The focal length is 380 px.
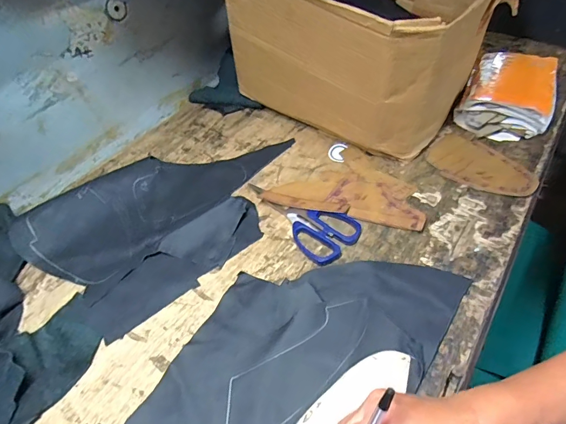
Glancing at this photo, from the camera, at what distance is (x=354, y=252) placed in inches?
19.05

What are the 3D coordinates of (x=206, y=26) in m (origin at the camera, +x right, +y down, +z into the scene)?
(-0.139, -0.342, 0.716)

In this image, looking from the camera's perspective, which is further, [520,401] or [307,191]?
[307,191]

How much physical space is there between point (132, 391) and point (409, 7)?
0.816m

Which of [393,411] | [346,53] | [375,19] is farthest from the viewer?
[346,53]

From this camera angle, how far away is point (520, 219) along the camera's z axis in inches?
19.27

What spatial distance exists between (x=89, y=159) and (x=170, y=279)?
300 mm

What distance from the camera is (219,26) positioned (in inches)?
28.77

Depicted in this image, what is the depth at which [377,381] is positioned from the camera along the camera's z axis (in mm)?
365

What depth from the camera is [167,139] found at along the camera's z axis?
688 millimetres

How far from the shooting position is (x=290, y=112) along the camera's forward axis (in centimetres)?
64.9

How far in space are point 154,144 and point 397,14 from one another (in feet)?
1.741

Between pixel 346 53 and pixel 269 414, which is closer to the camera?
pixel 269 414

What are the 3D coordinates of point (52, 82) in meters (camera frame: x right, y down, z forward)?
(-0.323, -0.183, 0.570)

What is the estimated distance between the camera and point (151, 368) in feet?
1.351

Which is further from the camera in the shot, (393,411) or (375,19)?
(375,19)

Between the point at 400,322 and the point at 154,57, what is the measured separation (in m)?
0.584

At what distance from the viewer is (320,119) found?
0.607 meters

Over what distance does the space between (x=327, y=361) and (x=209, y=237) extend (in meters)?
0.226

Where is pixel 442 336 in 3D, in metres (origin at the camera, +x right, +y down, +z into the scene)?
(0.170, 0.133, 0.392)

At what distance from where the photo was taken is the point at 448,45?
17.77 inches

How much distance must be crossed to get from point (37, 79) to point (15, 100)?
1.59 inches

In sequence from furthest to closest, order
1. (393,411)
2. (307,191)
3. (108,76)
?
1. (108,76)
2. (307,191)
3. (393,411)
